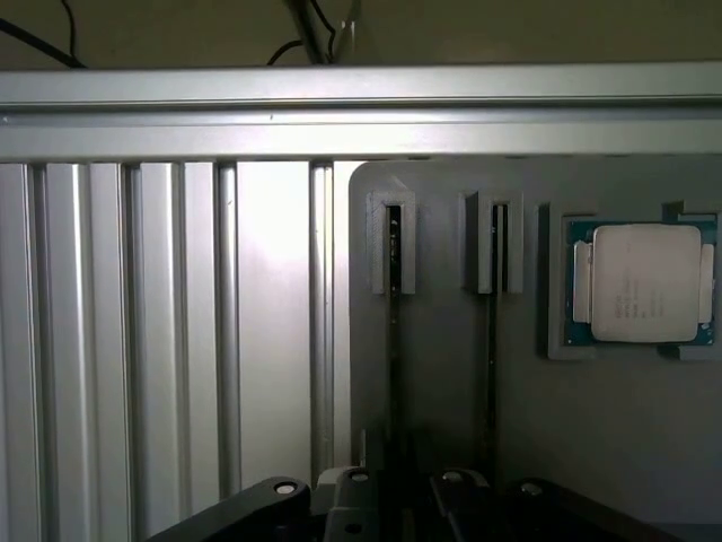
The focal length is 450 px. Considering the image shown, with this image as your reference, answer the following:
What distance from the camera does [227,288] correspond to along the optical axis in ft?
0.612

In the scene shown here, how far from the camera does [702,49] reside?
955 millimetres

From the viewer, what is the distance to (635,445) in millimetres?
171

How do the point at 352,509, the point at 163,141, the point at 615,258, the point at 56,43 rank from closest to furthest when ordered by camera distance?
the point at 352,509
the point at 615,258
the point at 163,141
the point at 56,43

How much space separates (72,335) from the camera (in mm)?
187

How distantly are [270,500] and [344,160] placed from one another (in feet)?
0.426

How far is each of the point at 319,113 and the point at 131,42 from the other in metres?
1.083

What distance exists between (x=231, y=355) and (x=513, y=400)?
0.116 metres

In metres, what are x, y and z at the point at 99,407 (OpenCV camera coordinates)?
(-0.111, 0.056, 0.188)

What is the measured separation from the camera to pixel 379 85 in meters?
0.178

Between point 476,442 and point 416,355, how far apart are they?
4.1 cm

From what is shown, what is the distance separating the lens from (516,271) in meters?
0.149

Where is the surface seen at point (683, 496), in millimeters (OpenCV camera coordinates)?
(126, 86, 172)

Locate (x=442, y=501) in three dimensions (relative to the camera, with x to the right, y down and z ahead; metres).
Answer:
(0.018, 0.049, 0.096)

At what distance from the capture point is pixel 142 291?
0.614 feet

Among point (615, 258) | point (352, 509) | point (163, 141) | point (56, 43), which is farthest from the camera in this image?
point (56, 43)

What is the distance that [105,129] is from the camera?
182 mm

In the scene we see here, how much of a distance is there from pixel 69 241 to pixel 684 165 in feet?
0.816

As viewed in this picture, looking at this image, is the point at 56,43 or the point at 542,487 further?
the point at 56,43

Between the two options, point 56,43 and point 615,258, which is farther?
point 56,43

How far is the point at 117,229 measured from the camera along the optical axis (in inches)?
7.26

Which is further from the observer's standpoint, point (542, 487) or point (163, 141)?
point (163, 141)

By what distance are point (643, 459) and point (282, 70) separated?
0.210 meters
